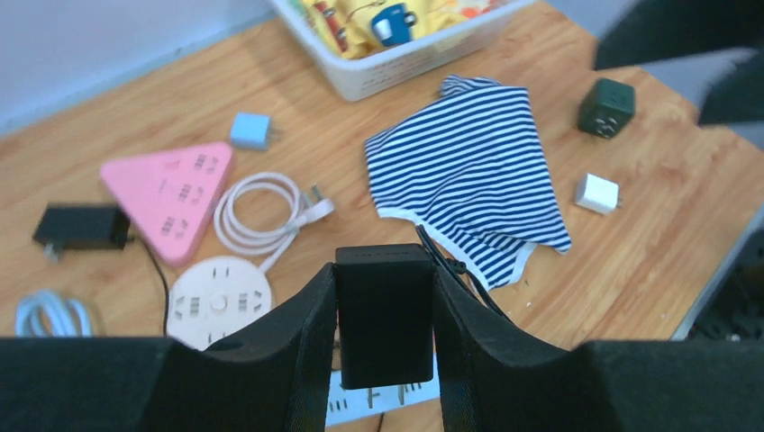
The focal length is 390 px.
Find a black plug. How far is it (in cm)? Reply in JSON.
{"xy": [86, 227], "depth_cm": 39.8}
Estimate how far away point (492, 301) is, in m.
0.429
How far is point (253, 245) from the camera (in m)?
0.432
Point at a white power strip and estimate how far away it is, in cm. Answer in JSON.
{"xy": [354, 404], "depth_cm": 35.1}
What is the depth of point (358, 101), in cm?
55.4
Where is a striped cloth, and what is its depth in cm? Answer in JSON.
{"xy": [459, 180], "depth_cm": 48.7}
